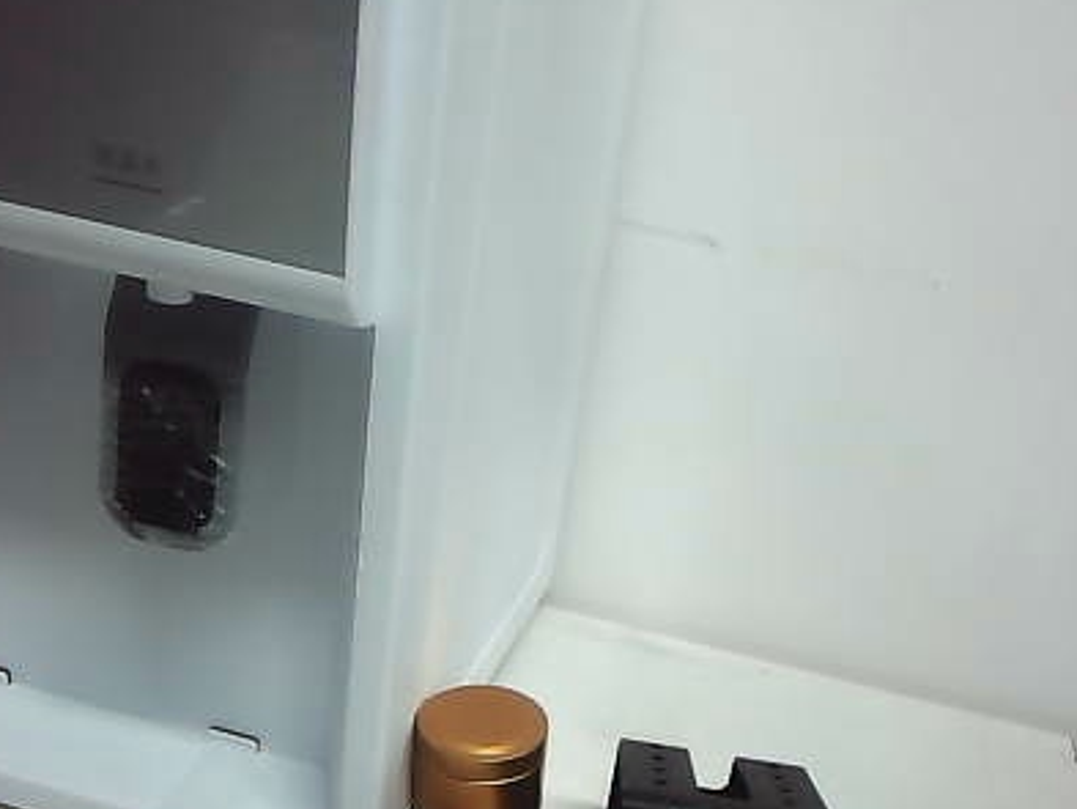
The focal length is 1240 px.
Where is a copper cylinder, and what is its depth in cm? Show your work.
Pixel: (478, 733)
Opposite edges: (411, 789), (539, 801)
Apparent size = √((539 - 411)² + (801 - 789)²) = 129 px
Physical size ≈ 4.4 cm
Depth = focal length · physical size / apparent size = 1240 · 4.4 / 129 = 42.3 cm
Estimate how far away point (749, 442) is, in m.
0.592
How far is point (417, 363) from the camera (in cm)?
34.4
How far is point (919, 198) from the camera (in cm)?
53.0
